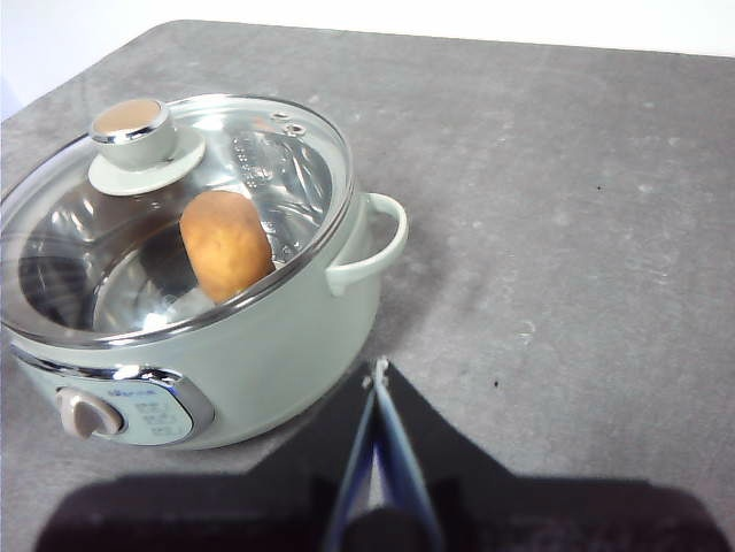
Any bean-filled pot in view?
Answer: no
Camera-to-surface at (13,473) range (centimeters)? Roughly is fine.
Answer: 37 cm
What depth would a depth sensor at the camera report for the surface at (318,507) (centimeters)? Roughly is fine.
Answer: 6 cm
Check whether the distance from the camera to the pot at (265,358) is below 10 cm.
Answer: no
